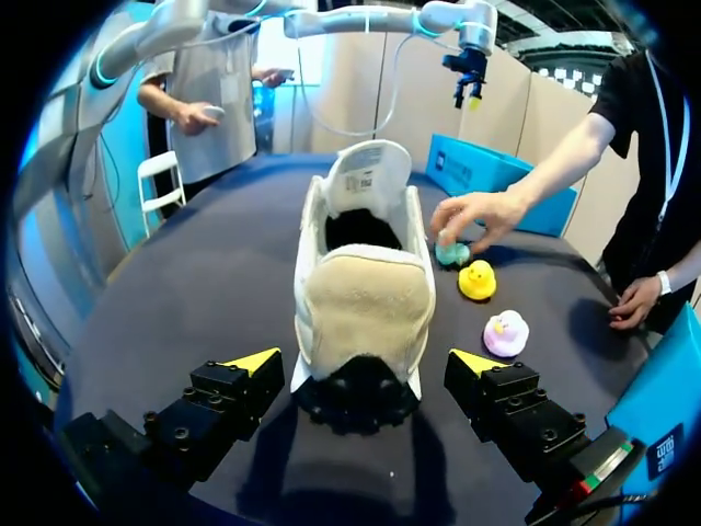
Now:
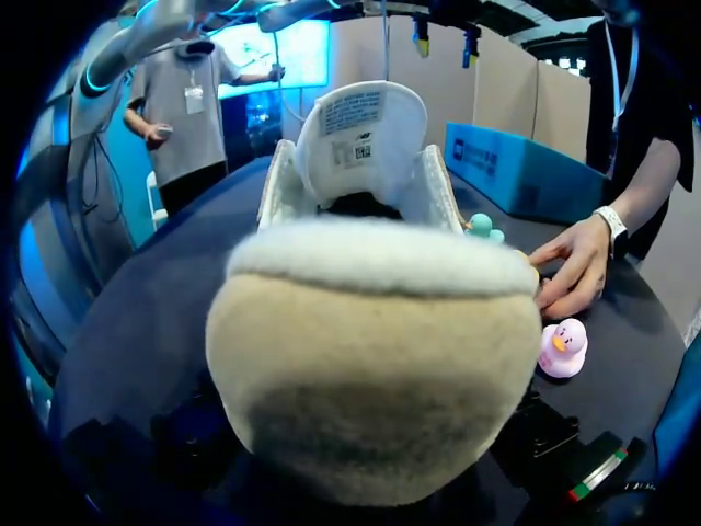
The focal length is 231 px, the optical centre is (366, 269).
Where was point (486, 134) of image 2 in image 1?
[466, 150]
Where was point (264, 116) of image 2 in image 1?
[257, 112]
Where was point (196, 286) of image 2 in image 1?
[212, 276]
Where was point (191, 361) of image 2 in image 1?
[215, 335]
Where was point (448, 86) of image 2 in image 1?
[439, 93]
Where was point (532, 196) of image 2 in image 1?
hidden
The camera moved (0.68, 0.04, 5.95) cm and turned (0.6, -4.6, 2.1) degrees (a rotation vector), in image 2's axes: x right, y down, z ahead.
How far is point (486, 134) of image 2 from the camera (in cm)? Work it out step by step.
Match in image 1: (466, 150)
Lens distortion: too large to triangulate
Depth by eye ≈ 36.4 cm
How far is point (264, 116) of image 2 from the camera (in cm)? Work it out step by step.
Match in image 1: (257, 112)
Lens distortion: too large to triangulate
Depth by eye ≈ 159.5 cm
